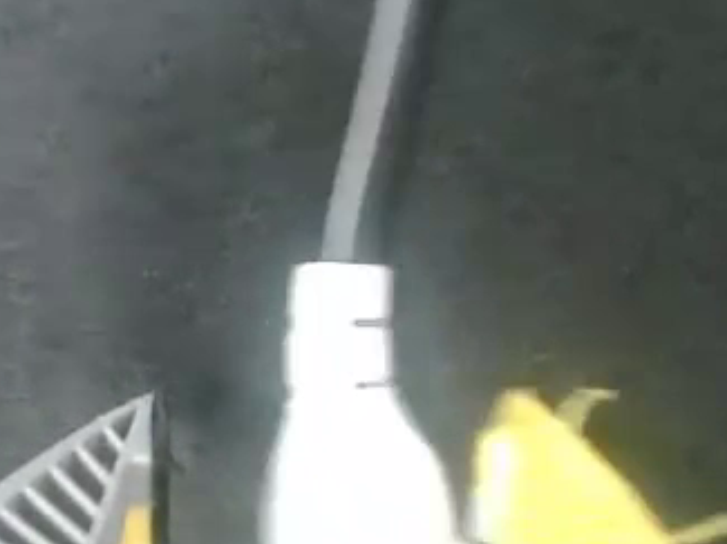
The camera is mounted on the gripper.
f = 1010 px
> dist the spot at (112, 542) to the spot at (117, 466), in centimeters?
approx 1.0 cm
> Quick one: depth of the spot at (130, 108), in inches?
Looks like 5.1 in.
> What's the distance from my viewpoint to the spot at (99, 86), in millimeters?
Looks like 129 mm.
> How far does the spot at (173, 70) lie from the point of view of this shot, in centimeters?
Depth: 12.8 cm.
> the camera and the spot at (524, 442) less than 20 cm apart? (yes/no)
Yes
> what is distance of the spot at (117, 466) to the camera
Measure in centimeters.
The depth is 10.9 cm.
